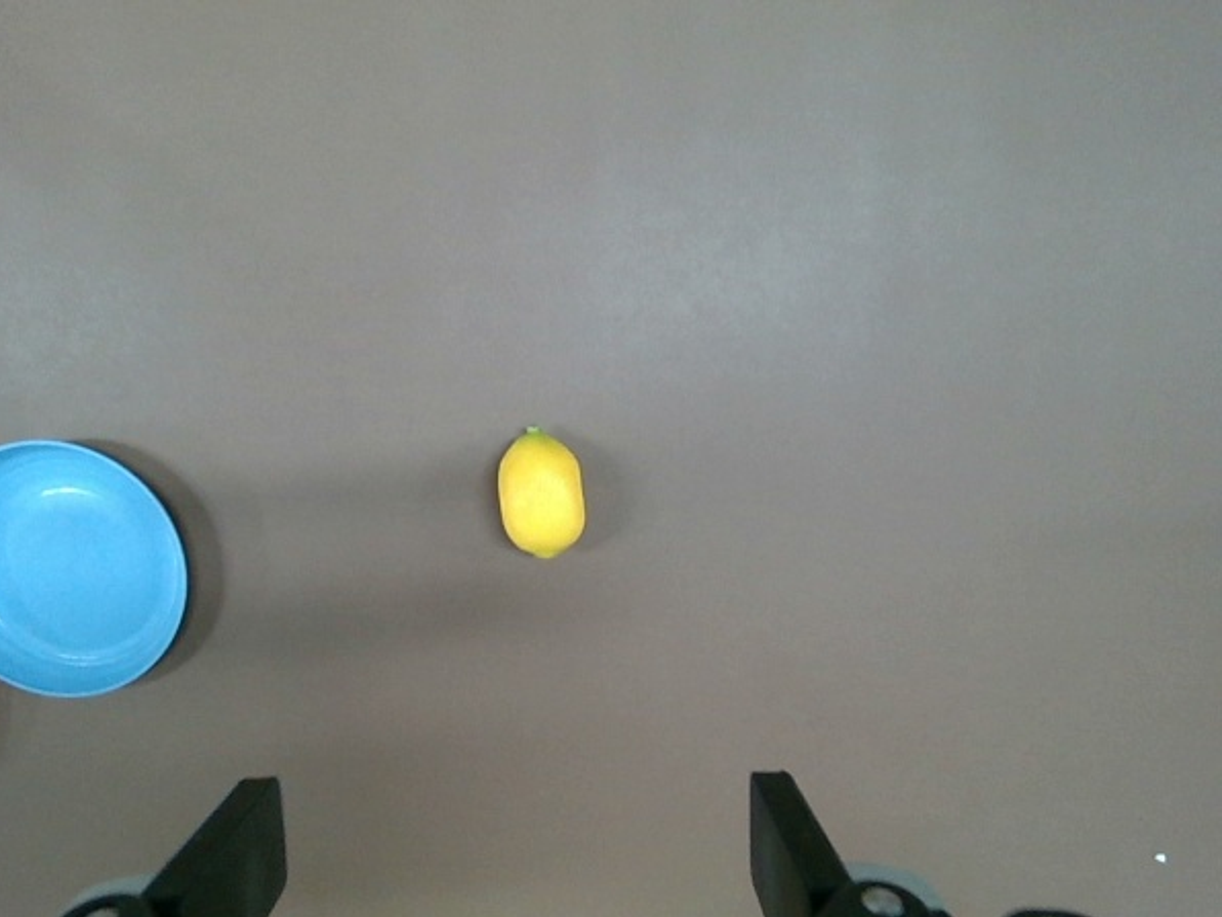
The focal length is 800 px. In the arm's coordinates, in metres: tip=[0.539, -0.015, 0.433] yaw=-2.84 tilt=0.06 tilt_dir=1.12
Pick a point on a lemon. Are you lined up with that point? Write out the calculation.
Lemon: at (540, 487)
Where the gripper would land: (572, 493)
Gap right in the picture ≈ -0.021 m
Gap up in the picture ≈ 0.006 m
Picture right, in the arm's axes = (cos(yaw), sin(yaw)) = (cos(-2.84), sin(-2.84)) = (-0.955, -0.297)
Picture up, in the arm's axes = (-sin(yaw), cos(yaw)) = (0.297, -0.955)
Move = gap right × picture right + gap up × picture up = -0.021 × (-0.955, -0.297) + 0.006 × (0.297, -0.955) = (0.022, 0.001) m
Goal = tip + move = (0.539, -0.015) + (0.022, 0.001) = (0.561, -0.014) m
Length of the move = √(0.022² + 0.001²) = 0.022 m
Lined up (within 0.02 m)? 0.022 ≥ 0.02, so no
